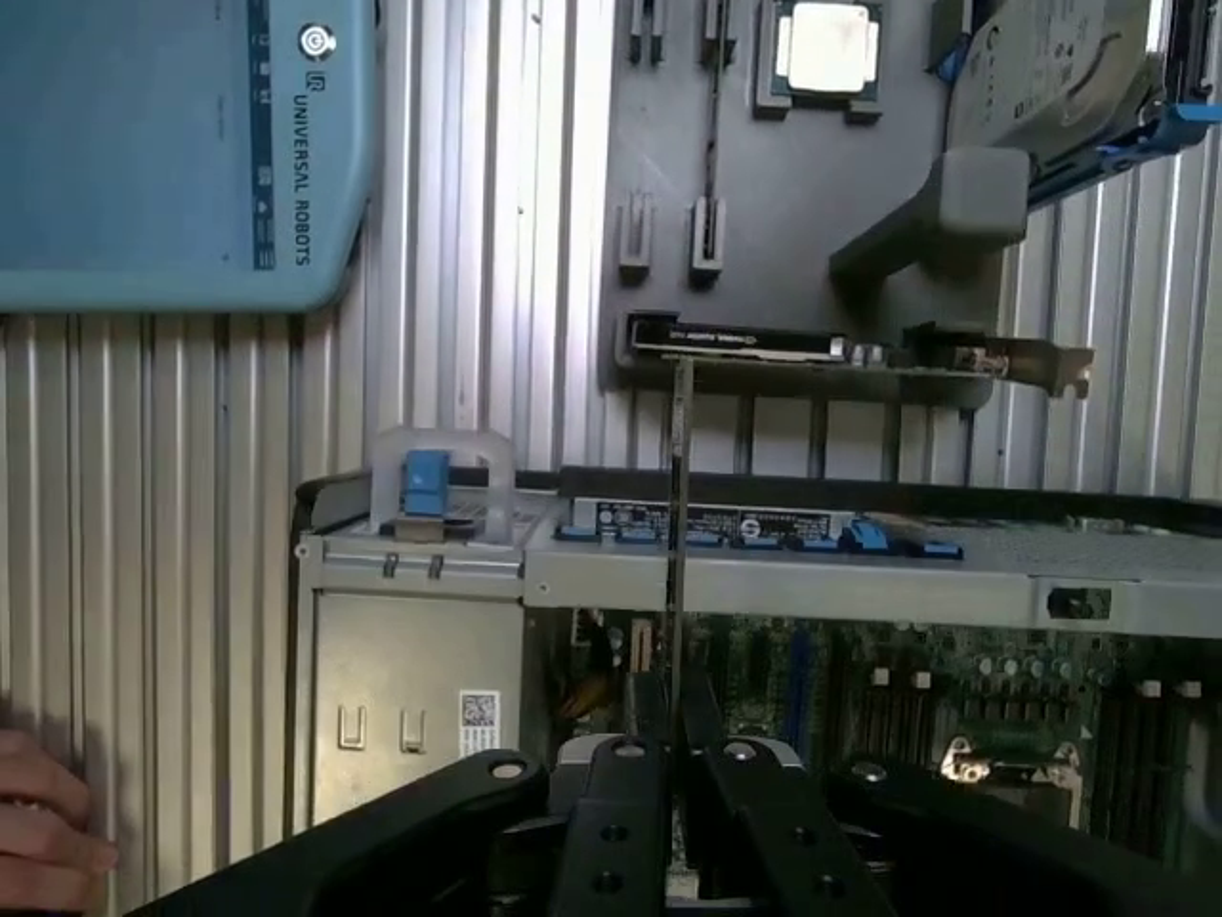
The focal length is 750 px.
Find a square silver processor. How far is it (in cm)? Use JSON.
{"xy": [829, 39], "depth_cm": 36.7}
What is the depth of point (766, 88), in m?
0.372
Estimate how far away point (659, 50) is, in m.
0.377
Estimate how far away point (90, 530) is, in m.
0.406
